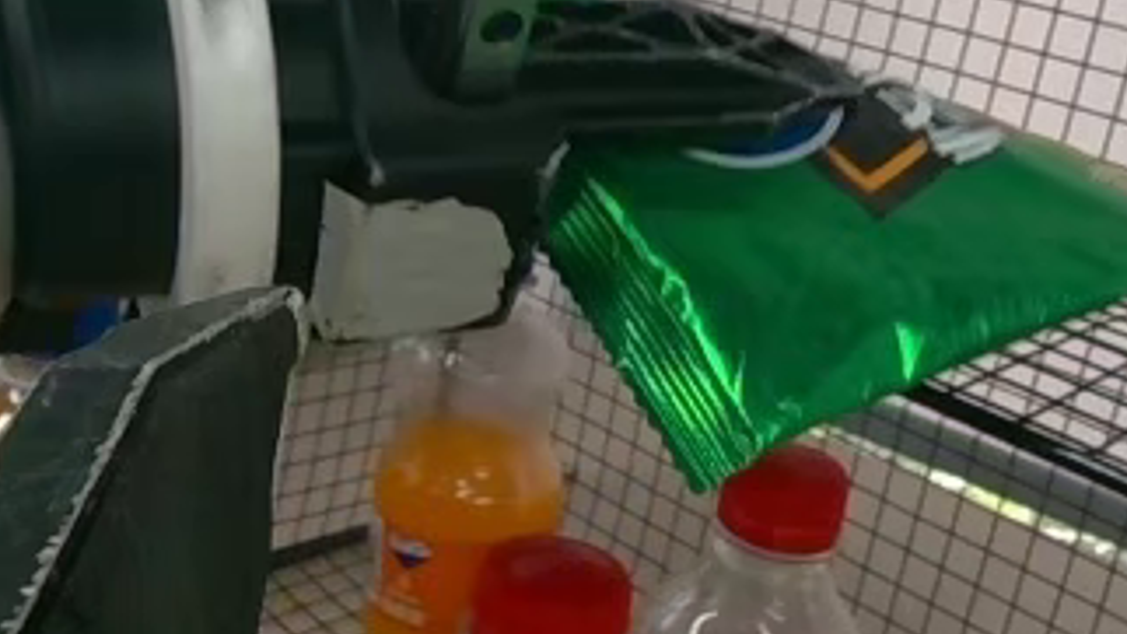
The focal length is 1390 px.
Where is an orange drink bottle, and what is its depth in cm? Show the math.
Location: (460, 516)
Endpoints: (371, 497), (566, 512)
Apparent size = sqrt((566 - 371)**2 + (512 - 497)**2) = 196 px
Physical size ~ 5.6 cm
Distance = focal length * physical size / apparent size = 1390 * 5.6 / 196 = 39.7 cm
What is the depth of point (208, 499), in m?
0.083
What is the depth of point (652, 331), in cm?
18.5
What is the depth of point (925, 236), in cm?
19.7
